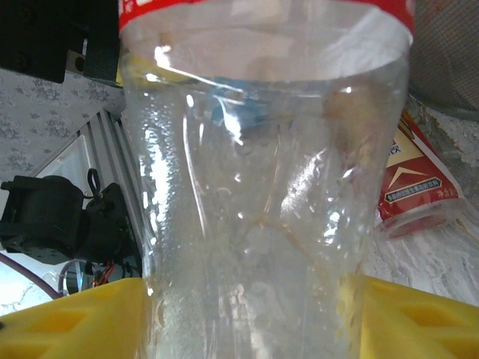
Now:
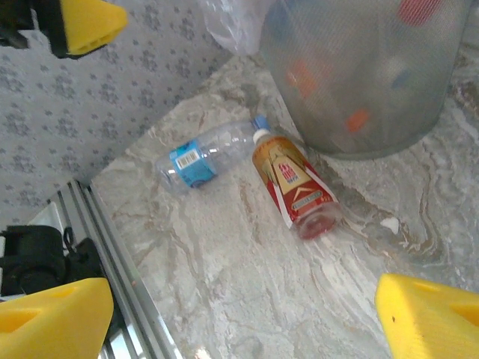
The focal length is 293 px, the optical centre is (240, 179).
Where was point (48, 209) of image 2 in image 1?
[77, 142]
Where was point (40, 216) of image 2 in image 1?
[68, 150]
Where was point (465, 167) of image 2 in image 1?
out of view
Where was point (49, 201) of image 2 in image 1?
[78, 133]
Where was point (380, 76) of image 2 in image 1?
out of view
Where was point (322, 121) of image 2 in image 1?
[457, 57]
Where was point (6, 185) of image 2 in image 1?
[31, 113]
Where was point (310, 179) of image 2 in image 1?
[421, 155]
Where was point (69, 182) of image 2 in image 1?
[98, 112]
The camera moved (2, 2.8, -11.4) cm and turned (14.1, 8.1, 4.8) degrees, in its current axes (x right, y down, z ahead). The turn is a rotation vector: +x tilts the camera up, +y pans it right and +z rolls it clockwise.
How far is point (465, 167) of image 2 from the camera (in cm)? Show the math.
In image 1: out of view, so can't triangulate
Estimated depth ≈ 34.6 cm
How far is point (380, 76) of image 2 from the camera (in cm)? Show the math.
In image 1: out of view, so can't triangulate
Estimated depth ≈ 28.7 cm
